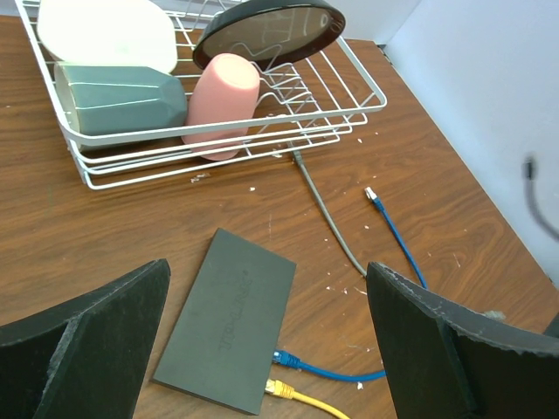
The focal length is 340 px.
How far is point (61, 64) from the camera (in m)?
0.30
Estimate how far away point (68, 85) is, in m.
0.29
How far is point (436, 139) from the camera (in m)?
0.73
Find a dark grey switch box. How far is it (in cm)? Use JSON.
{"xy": [216, 358], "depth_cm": 30.7}
